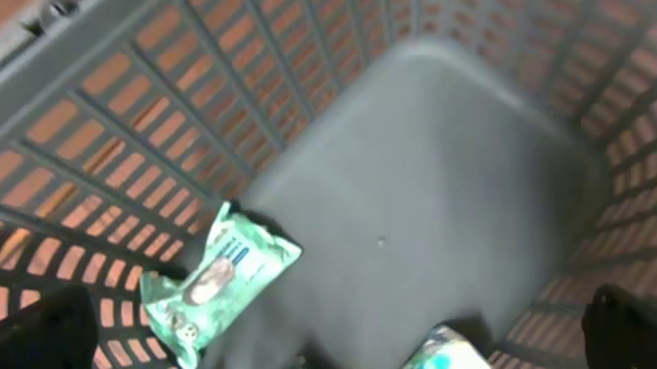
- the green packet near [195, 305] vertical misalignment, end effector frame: 21 cm down.
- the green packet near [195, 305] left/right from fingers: 11 cm to the left.
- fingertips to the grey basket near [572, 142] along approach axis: 30 cm.
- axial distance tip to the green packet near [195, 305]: 22 cm.
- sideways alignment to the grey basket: 20 cm to the right.
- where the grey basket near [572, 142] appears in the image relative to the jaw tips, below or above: Above.
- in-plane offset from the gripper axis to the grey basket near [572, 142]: 20 cm to the right / 12 cm down.
